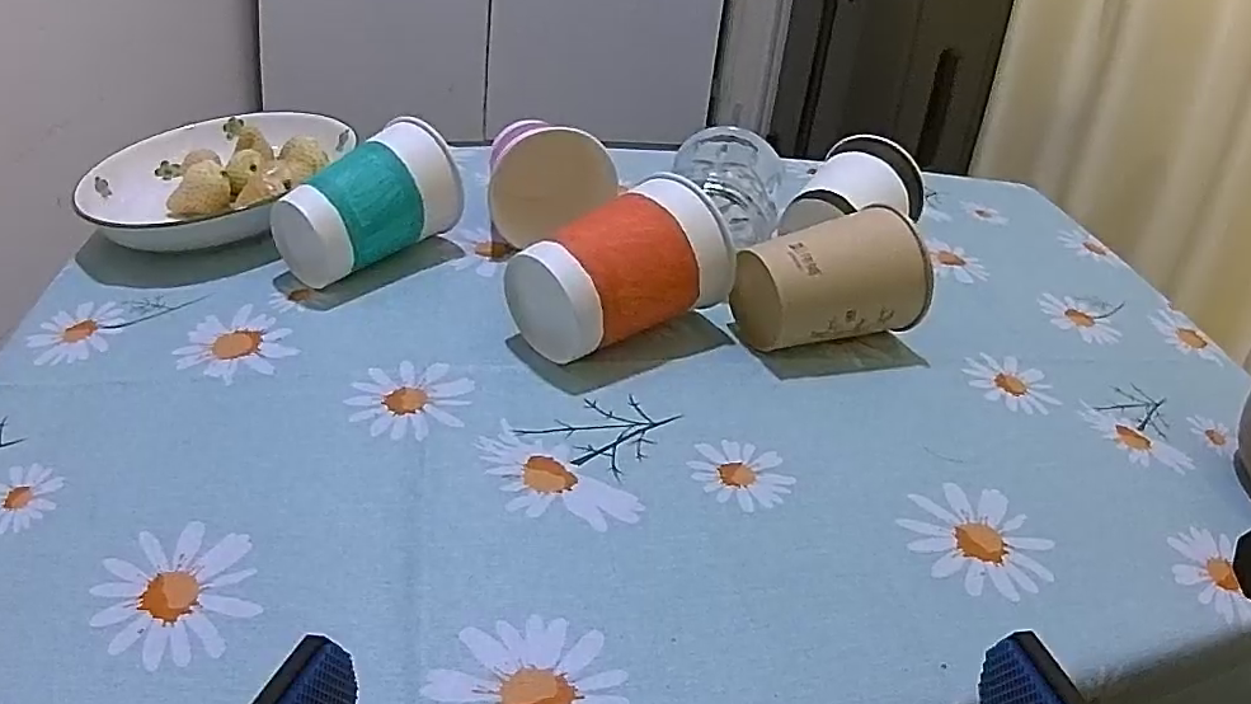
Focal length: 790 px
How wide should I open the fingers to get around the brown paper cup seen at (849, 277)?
I'd put it at 5.8cm.

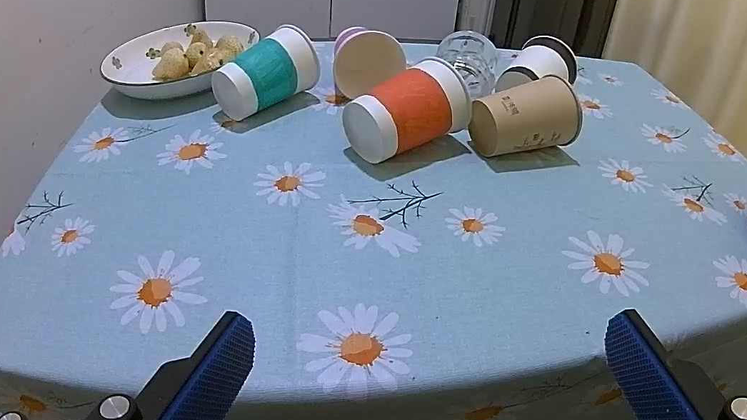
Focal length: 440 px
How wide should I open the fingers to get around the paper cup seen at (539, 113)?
I'd put it at 5.8cm.

